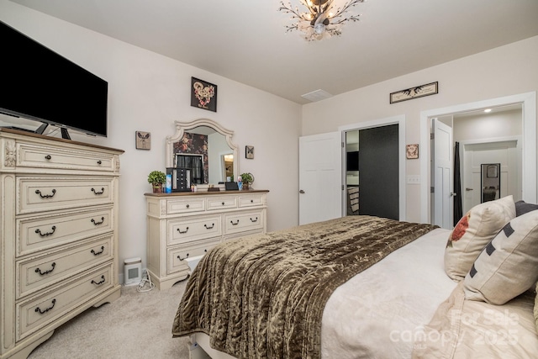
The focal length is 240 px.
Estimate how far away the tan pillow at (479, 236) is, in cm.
97.4
